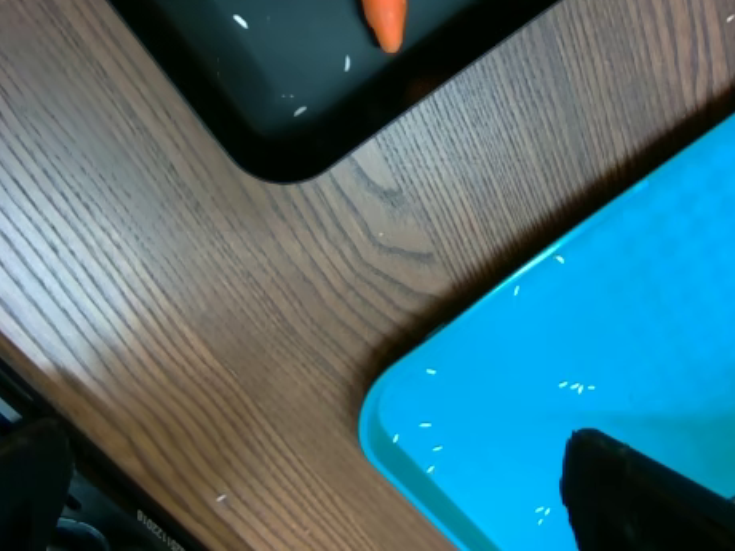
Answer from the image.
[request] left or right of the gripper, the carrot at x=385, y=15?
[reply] Right!
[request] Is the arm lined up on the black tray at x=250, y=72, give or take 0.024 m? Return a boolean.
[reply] False
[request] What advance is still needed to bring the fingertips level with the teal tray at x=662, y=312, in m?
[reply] 0.177 m ahead.
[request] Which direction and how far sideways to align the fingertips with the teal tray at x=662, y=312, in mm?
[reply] 193 mm right.
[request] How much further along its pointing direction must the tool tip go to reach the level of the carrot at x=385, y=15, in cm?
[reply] About 14.5 cm, forward only.
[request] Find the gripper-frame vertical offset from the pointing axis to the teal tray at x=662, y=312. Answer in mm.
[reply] It's 78 mm down.
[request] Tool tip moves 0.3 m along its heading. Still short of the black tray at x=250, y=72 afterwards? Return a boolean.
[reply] False
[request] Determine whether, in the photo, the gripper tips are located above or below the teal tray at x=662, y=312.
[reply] In the photo, the gripper tips are below the teal tray at x=662, y=312.
